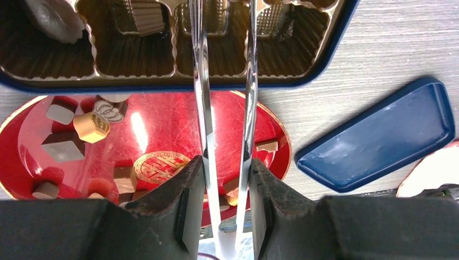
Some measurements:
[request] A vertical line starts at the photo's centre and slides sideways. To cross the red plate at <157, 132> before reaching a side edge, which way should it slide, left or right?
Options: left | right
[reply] left
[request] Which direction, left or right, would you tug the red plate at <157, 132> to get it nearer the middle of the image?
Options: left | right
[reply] right
